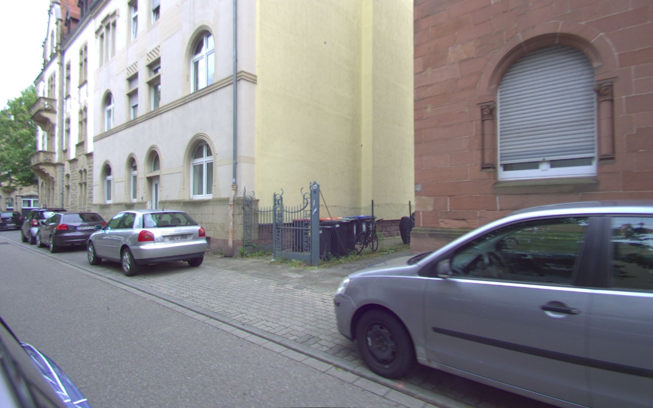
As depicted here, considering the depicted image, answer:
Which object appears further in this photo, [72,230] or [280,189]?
[72,230]

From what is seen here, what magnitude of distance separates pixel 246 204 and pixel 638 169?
8466 mm

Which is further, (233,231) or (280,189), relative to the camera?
(280,189)

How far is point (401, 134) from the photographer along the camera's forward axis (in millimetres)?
16079

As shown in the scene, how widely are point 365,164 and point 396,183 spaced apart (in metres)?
2.14

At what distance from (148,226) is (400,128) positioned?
40.0 ft

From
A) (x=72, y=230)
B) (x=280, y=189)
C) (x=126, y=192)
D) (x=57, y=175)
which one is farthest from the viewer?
(x=57, y=175)

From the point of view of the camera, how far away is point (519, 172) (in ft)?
18.1

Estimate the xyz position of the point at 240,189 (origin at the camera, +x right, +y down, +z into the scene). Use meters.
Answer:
(-2.40, -0.38, 10.04)

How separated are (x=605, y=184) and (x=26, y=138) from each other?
46364mm

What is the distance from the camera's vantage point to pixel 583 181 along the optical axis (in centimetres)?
476

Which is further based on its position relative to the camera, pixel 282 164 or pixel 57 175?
pixel 57 175

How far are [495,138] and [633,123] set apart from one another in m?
1.69

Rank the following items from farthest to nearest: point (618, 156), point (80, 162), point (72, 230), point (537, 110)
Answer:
point (80, 162) → point (72, 230) → point (537, 110) → point (618, 156)

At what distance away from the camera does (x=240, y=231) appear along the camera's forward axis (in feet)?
32.5

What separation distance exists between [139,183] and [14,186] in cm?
3211

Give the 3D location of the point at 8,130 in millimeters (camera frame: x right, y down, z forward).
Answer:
(-31794, -7110, 34467)

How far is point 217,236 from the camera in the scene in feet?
35.1

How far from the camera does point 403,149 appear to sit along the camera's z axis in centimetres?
1628

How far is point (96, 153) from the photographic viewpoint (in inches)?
741

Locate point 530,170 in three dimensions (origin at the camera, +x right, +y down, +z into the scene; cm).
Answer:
(335, -51, 543)

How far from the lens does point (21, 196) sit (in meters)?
37.3

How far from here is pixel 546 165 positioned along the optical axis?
5.30m
